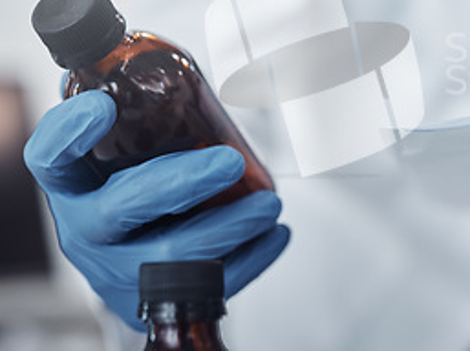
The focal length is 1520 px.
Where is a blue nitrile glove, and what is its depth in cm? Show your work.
Position in the image: (143, 203)
Edges: (24, 158), (275, 258)
Apparent size = √((275 − 24)² + (258 − 158)²) = 270 px
True size ≈ 10.0 cm
Distance = focal length × true size / apparent size = 1520 × 10.0 / 270 = 56.3 cm
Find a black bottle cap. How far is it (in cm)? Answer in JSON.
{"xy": [77, 22], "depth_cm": 50.0}
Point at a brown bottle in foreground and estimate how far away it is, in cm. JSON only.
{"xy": [138, 86], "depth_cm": 52.2}
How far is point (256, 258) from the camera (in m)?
0.597
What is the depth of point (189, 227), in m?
0.563
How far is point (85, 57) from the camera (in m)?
0.512
